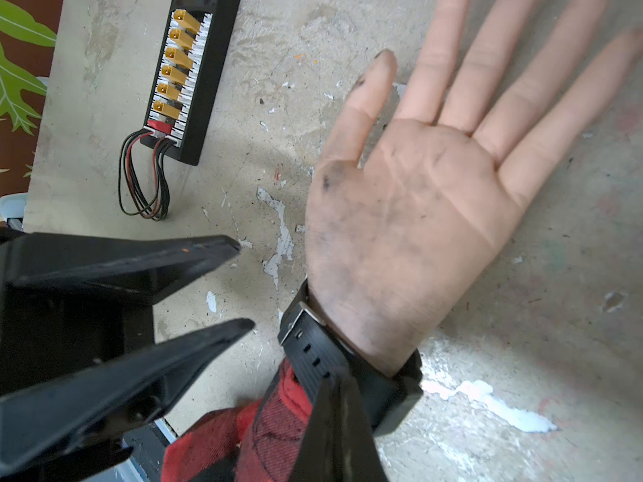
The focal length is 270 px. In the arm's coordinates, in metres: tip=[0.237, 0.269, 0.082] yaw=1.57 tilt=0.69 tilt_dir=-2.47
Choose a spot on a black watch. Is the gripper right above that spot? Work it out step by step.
Black watch: pixel (312, 346)
Where the gripper would land: (353, 377)
Offset right in the picture ≈ -0.018 m
Offset up in the picture ≈ 0.009 m
Picture right, in the arm's axes = (cos(yaw), sin(yaw)) = (cos(1.57), sin(1.57)) = (0.001, 1.000)
Picture up, in the arm's axes = (-sin(yaw), cos(yaw)) = (-1.000, 0.001)
Move = offset right × picture right + offset up × picture up = -0.018 × (0.001, 1.000) + 0.009 × (-1.000, 0.001) = (-0.009, -0.018) m
New position = tip + move = (0.237, 0.269) + (-0.009, -0.018) = (0.228, 0.251) m
Length of the move = √((-0.009)² + (-0.018)²) = 0.02012 m
Lined up (within 0.02 m)? 0.02012 ≥ 0.02, so no
